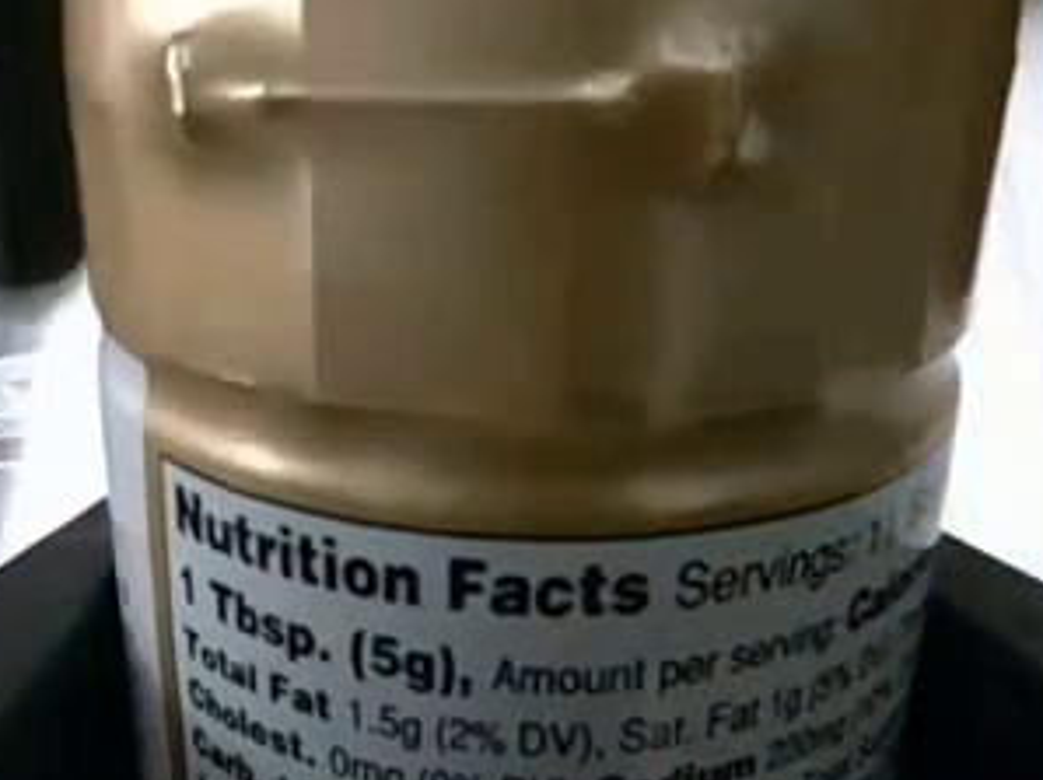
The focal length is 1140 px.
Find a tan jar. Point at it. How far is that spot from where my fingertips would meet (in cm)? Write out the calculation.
Where the fingertips would meet: pixel (480, 549), depth ≈ 11.0 cm
Tan jar: pixel (533, 169), depth ≈ 5.5 cm
Forward = object depth - fingertip depth = 5.5 - 11.0 = -5.5 cm
Right of the fingertips ≈ -0.2 cm
Down from the fingertips ≈ -2.8 cm
Total distance = √(forward² + right² + down²) = √((-5.5)² + (-0.2)² + (-2.8)²) = 6.2 cm
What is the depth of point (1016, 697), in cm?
7.0
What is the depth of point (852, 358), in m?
0.062
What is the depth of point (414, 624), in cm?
6.3
